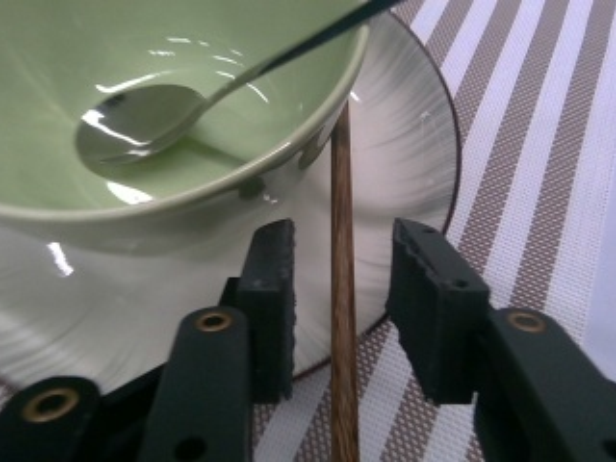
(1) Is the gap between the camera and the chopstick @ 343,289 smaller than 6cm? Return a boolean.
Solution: False
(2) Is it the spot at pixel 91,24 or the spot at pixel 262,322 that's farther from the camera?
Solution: The spot at pixel 91,24.
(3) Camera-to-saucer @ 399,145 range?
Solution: ~15.6cm.
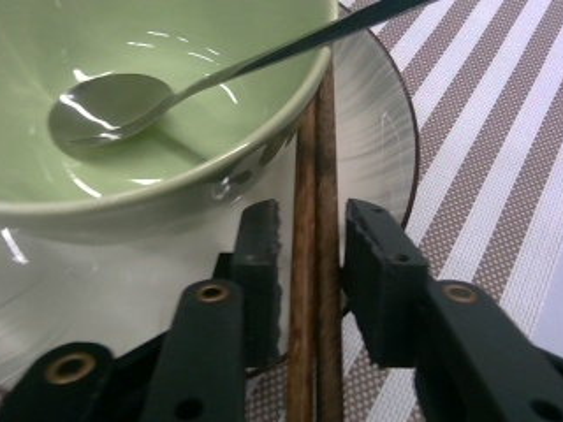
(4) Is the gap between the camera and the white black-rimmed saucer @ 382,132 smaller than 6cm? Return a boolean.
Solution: False
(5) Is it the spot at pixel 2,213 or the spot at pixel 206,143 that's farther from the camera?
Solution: The spot at pixel 206,143.
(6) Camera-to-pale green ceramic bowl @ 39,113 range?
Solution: ~13.9cm.
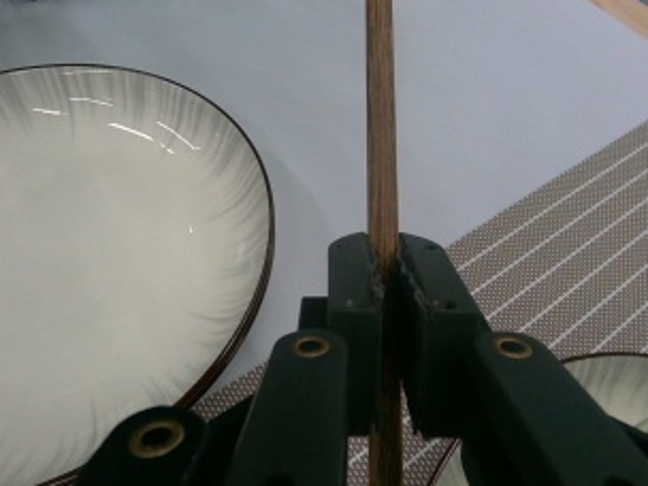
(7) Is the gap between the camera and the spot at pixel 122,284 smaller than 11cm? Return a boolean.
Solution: False
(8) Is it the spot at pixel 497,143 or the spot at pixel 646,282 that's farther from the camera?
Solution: The spot at pixel 497,143.
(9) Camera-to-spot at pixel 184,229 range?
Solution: ~20.5cm.
